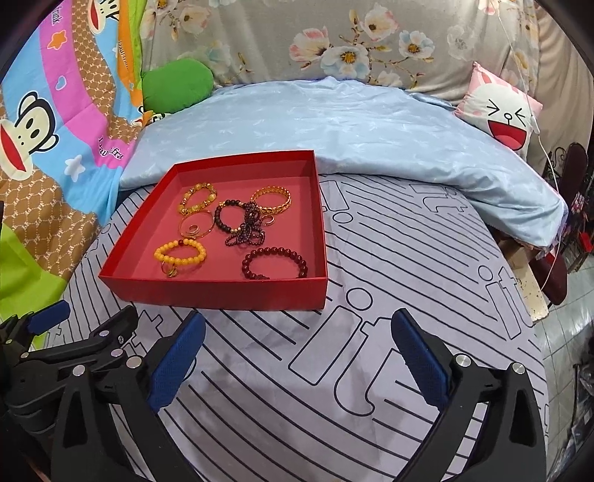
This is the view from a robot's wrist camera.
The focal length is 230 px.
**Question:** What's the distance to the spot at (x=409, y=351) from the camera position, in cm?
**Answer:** Somewhere near 8 centimeters.

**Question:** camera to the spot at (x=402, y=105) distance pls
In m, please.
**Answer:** Depth: 0.66 meters.

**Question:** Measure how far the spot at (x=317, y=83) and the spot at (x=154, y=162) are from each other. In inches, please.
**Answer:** Straight line: 29 inches.

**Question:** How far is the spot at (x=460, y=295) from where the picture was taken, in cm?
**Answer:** Around 20 centimeters.

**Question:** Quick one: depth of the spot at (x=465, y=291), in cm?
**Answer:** Estimated at 20 centimeters.

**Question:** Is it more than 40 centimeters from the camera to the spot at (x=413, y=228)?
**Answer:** no

